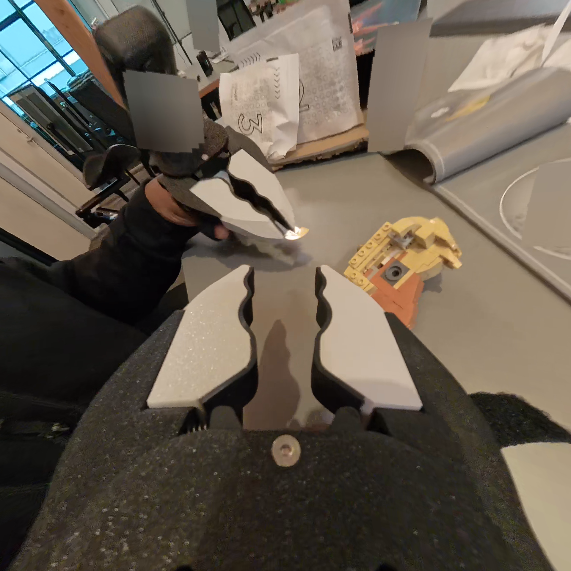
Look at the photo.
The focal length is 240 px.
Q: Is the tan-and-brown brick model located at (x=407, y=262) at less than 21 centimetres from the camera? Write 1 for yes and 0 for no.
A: 1
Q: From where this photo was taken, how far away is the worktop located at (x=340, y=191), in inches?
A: Roughly 11.6 inches.
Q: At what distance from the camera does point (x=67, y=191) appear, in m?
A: Roughly 2.806 metres.
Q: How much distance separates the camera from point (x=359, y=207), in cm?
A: Roughly 26.5 centimetres.
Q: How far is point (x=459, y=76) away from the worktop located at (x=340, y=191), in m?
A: Roughly 0.235 metres.
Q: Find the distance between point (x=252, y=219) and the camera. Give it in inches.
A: Roughly 7.9 inches.
